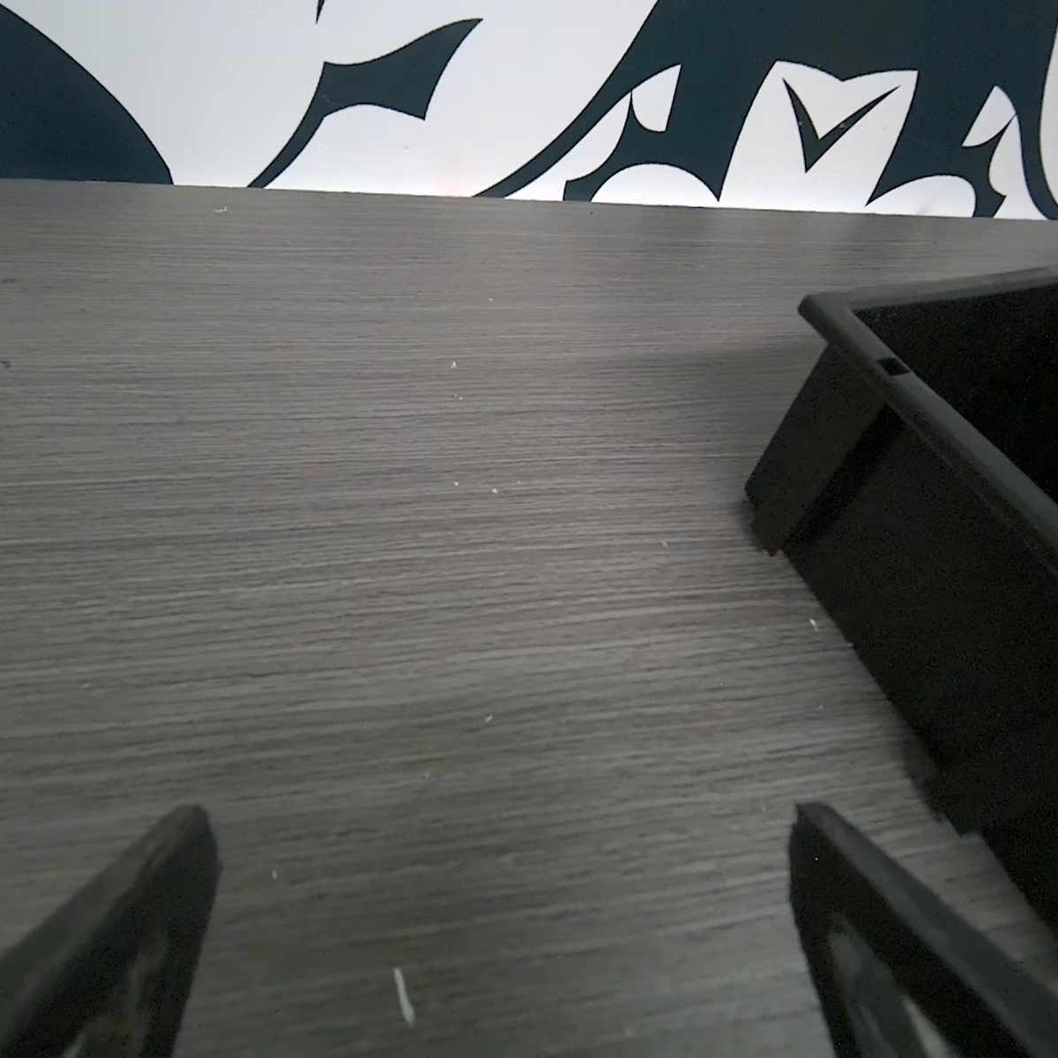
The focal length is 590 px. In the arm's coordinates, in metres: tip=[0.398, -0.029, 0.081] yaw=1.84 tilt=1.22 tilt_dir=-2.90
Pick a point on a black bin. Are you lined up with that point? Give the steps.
Black bin: pixel (1034, 494)
Spot straight below the gripper: (468, 933)
Error right in the picture ≈ 0.128 m
Error up in the picture ≈ 0.068 m
Picture right, in the arm's axes = (cos(yaw), sin(yaw)) = (cos(1.84), sin(1.84)) = (-0.266, 0.964)
Picture up, in the arm's axes = (-sin(yaw), cos(yaw)) = (-0.964, -0.266)
Move = error right × picture right + error up × picture up = 0.128 × (-0.266, 0.964) + 0.068 × (-0.964, -0.266) = (-0.100, 0.105) m
Target = tip + move = (0.398, -0.029) + (-0.100, 0.105) = (0.298, 0.076) m
Distance to move = √((-0.100)² + 0.105²) = 0.145 m
Lined up (within 0.02 m)? 0.145 ≥ 0.02, so no
